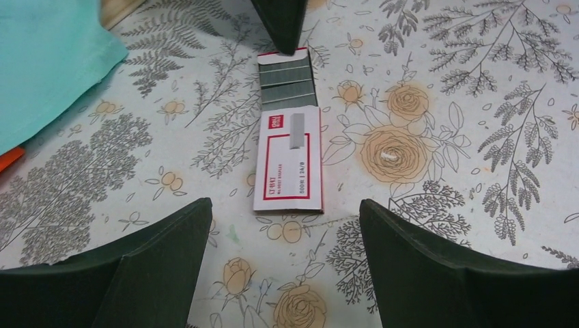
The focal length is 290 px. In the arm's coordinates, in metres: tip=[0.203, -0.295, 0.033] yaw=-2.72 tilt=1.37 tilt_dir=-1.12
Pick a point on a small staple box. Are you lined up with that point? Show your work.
Small staple box: pixel (288, 173)
Where the gripper would land if lowered straight down: (293, 219)
Error right in the image ~ -0.002 m
Error up in the image ~ 0.023 m
Image right, in the arm's axes = (cos(yaw), sin(yaw)) = (cos(-2.72), sin(-2.72)) = (-0.912, -0.409)
Image up, in the arm's axes = (-sin(yaw), cos(yaw)) = (0.409, -0.912)
Move = error right * image right + error up * image up = -0.002 * (-0.912, -0.409) + 0.023 * (0.409, -0.912) = (0.011, -0.020) m
Target = tip + move = (0.203, -0.295) + (0.011, -0.020) = (0.214, -0.315) m
Distance to move = sqrt(0.011**2 + (-0.020)**2) = 0.023 m
Lined up (within 0.02 m)? 0.023 >= 0.02, so no
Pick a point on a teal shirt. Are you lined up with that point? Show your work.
Teal shirt: pixel (61, 52)
Where the gripper would land if lowered straight down: (293, 219)
Error right in the image ~ -0.175 m
Error up in the image ~ 0.127 m
Image right, in the arm's axes = (cos(yaw), sin(yaw)) = (cos(-2.72), sin(-2.72)) = (-0.912, -0.409)
Image up, in the arm's axes = (-sin(yaw), cos(yaw)) = (0.409, -0.912)
Move = error right * image right + error up * image up = -0.175 * (-0.912, -0.409) + 0.127 * (0.409, -0.912) = (0.212, -0.044) m
Target = tip + move = (0.203, -0.295) + (0.212, -0.044) = (0.415, -0.339) m
Distance to move = sqrt(0.212**2 + (-0.044)**2) = 0.217 m
Lined up (within 0.02 m)? 0.217 >= 0.02, so no
